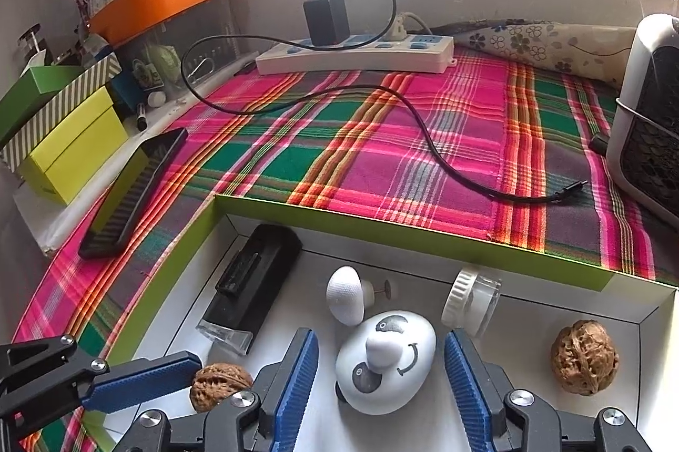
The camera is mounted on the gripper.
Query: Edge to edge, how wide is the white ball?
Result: 20 mm
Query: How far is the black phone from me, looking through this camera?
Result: 226 mm
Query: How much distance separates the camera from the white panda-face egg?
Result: 111 mm
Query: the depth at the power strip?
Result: 314 mm
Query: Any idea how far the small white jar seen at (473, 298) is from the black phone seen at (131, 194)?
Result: 289 mm
